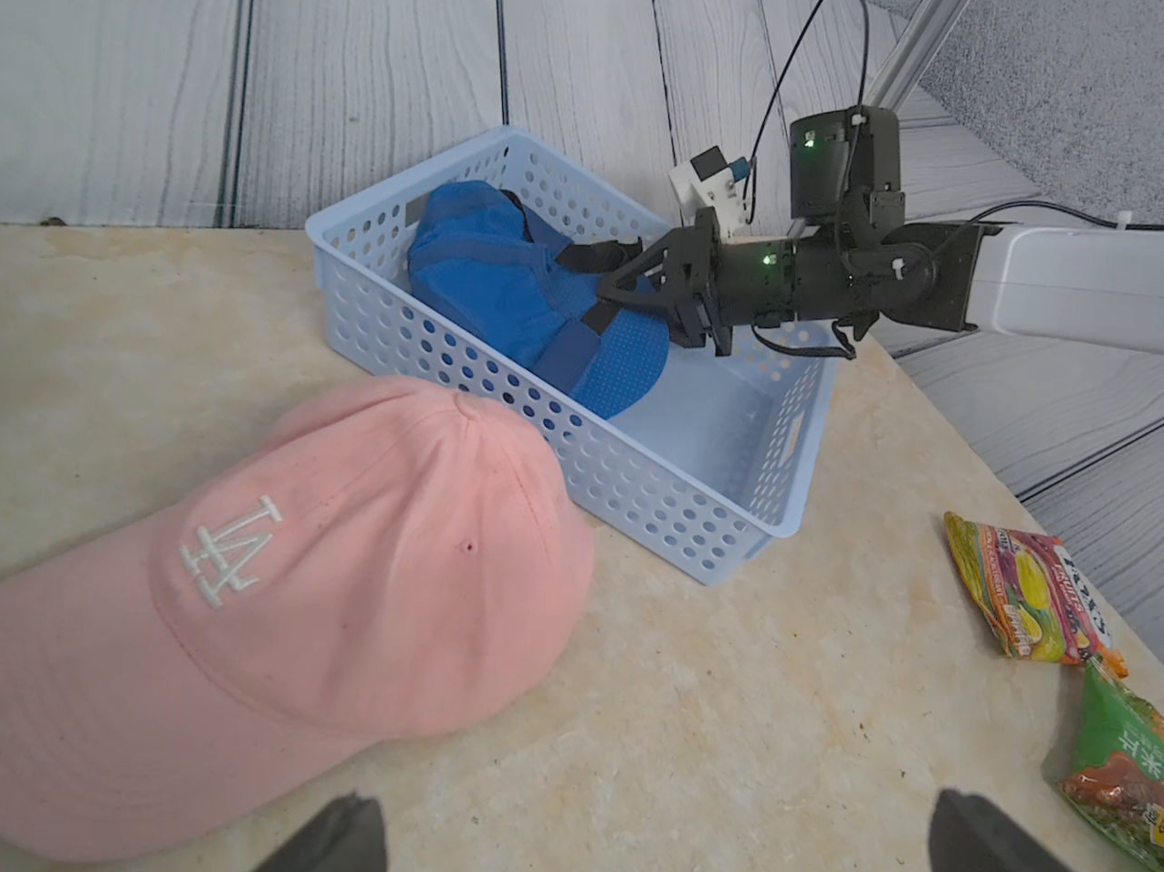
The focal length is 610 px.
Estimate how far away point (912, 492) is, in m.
0.582
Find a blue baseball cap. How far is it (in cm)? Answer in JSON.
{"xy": [509, 285], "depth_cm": 42.7}
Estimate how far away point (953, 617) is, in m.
0.502
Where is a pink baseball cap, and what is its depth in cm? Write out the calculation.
Location: (274, 608)
Opposite edges: (191, 495), (323, 773)
Size in pixels = √((323 − 191)² + (773 − 495)²) = 308 px
True size ≈ 12.3 cm
Distance = focal length × true size ÷ size in pixels = 610 × 12.3 ÷ 308 = 24.4 cm
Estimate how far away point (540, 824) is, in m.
0.292
